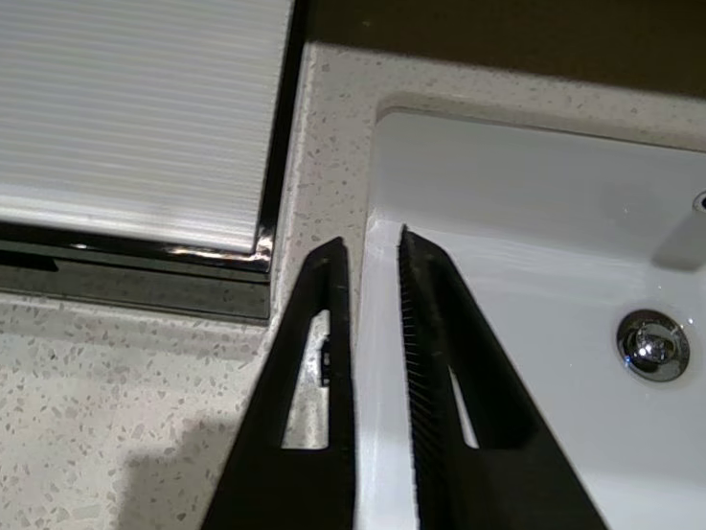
How far is the spot at [451, 8] from where the picture was taken?
A: 1.5 in B: 15.8 in C: 7.2 in D: 3.3 in
Answer: B: 15.8 in
From where this photo was taken, how far away is the spot at [283, 24]?
A: 11.6 in B: 21.5 in
Answer: A: 11.6 in
Which lies at a shorter distance from the camera: the spot at [519, 285] or the spot at [118, 457]?
A: the spot at [519, 285] B: the spot at [118, 457]
Answer: B: the spot at [118, 457]
How far do you reckon the spot at [519, 285] is from the spot at [283, 24]?
A: 17.6 in B: 11.0 in C: 6.8 in D: 28.4 in
Answer: B: 11.0 in
Give me the range from the camera to the spot at [206, 472].
A: 40.6 in B: 79.3 in C: 20.7 in D: 10.6 in
Answer: D: 10.6 in
Find the real distance, not the image one, between the spot at [235, 48] and the spot at [100, 263].
A: 6.6 in B: 9.5 in C: 4.6 in
Answer: C: 4.6 in
How far away does the spot at [235, 48] sit from the point where this was shot?
A: 11.2 in B: 111.5 in C: 24.1 in D: 51.9 in
Answer: A: 11.2 in
